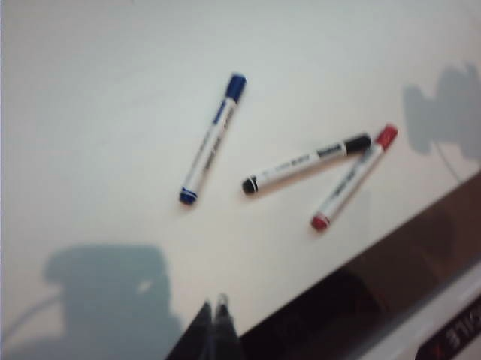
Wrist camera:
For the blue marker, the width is 0.7 in.
